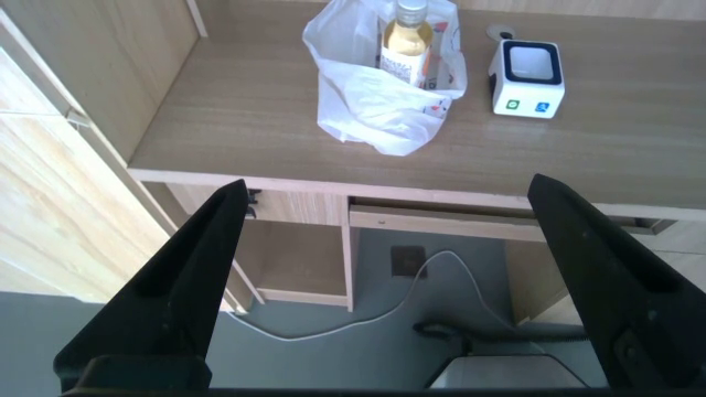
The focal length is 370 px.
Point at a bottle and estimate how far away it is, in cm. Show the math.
Position in the image: (408, 36)
Edge pixels: (382, 37), (429, 45)
Apparent size = sqrt((429 - 382)^2 + (45 - 37)^2) = 48 px
True size ≈ 6.2 cm
Distance from the camera = focal length * true size / apparent size = 370 * 6.2 / 48 = 47.8 cm
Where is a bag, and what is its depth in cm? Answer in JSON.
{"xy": [381, 111], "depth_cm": 49.6}
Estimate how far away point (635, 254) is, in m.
0.09
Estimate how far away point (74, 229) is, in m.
0.68
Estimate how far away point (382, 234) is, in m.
1.27
